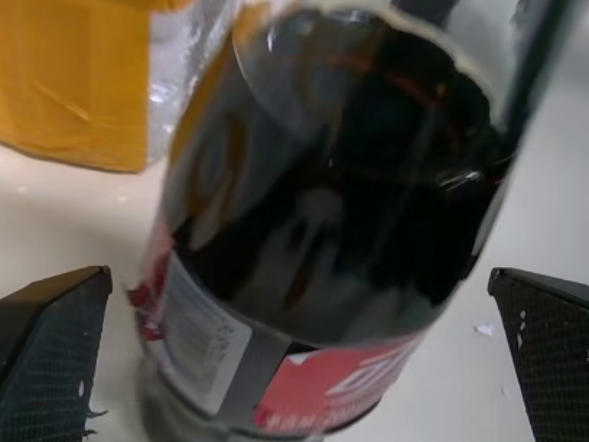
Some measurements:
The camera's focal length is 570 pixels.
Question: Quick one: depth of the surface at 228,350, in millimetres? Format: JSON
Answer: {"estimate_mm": 92}

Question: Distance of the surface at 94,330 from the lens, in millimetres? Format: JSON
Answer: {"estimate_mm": 91}

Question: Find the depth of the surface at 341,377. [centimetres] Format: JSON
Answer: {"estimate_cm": 9.6}

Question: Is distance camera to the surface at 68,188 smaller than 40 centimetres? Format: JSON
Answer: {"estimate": true}

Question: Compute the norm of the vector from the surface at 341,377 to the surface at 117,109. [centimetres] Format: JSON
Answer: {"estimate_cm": 11.6}

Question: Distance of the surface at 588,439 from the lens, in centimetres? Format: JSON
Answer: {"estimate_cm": 7.7}

